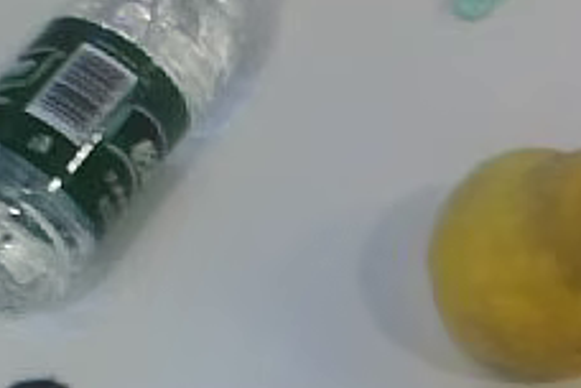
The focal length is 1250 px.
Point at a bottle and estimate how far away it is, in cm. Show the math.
Pixel: (14, 202)
Edge pixels: (46, 29), (176, 147)
Apparent size = sqrt((176 - 46)^2 + (147 - 29)^2) = 176 px
Real size ≈ 5.7 cm
Distance = focal length * real size / apparent size = 1250 * 5.7 / 176 = 40.5 cm
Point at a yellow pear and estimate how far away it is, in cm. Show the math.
Pixel: (551, 266)
Edge pixels: (547, 151), (556, 375)
Apparent size = sqrt((556 - 547)^2 + (375 - 151)^2) = 224 px
Real size ≈ 6.8 cm
Distance = focal length * real size / apparent size = 1250 * 6.8 / 224 = 37.9 cm
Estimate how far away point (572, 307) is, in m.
0.36
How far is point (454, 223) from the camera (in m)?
0.38
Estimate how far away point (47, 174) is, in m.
0.38
